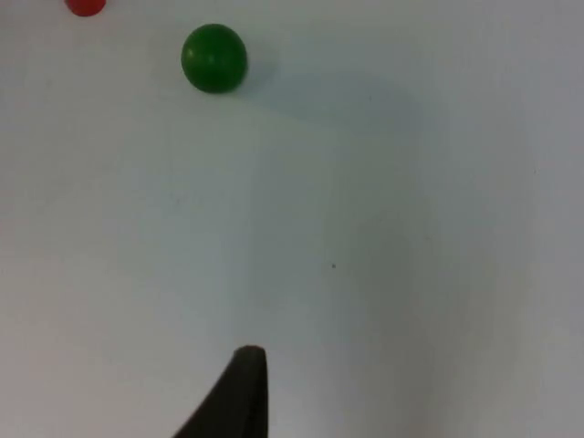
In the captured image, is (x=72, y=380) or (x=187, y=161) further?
(x=187, y=161)

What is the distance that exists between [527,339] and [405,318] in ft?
0.238

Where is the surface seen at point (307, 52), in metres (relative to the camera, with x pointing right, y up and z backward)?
(0.011, 0.127, -0.389)

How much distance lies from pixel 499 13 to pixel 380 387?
0.268 metres

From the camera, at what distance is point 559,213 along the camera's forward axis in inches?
13.94

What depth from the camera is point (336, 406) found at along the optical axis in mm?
331

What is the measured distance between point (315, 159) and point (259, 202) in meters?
0.047

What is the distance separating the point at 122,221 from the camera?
0.364m

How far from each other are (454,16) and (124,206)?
0.858 feet

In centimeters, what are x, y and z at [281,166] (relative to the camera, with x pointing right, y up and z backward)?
(-0.6, 4.6, -36.9)

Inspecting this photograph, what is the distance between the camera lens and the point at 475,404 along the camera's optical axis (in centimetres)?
32.8

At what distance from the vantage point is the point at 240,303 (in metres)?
0.348

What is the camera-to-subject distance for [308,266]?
35.2 centimetres

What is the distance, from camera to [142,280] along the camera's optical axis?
13.93 inches

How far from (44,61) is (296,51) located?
0.177m

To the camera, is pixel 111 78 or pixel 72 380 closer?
pixel 72 380

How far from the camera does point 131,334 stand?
346mm

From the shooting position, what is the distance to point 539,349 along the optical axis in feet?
1.097

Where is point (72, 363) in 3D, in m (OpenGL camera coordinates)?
(-0.133, -0.079, -0.343)

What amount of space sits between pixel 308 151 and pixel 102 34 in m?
0.172
